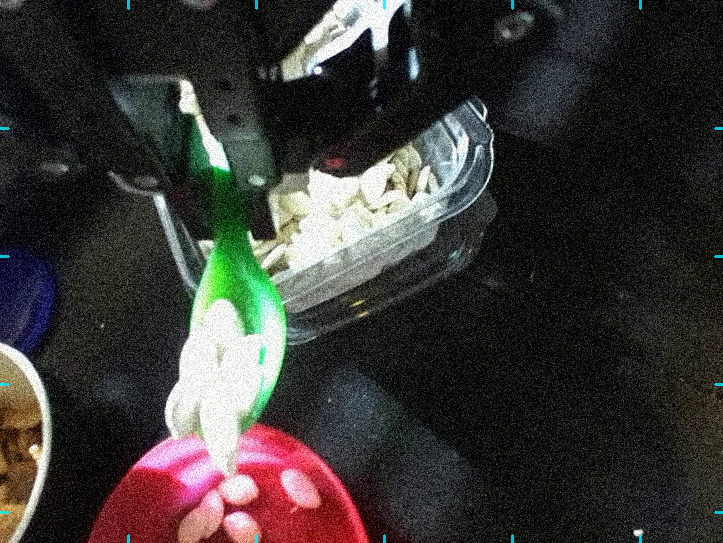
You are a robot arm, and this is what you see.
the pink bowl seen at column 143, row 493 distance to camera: 23.6 centimeters
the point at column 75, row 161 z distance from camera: 11.4 centimeters
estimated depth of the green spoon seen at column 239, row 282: 15.3 centimeters
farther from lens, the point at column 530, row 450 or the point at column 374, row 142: the point at column 530, row 450
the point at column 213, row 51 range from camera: 7.8 centimeters
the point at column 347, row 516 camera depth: 22.2 centimeters
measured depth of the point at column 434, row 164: 26.6 centimeters
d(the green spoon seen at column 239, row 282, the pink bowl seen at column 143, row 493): 13.9 centimeters
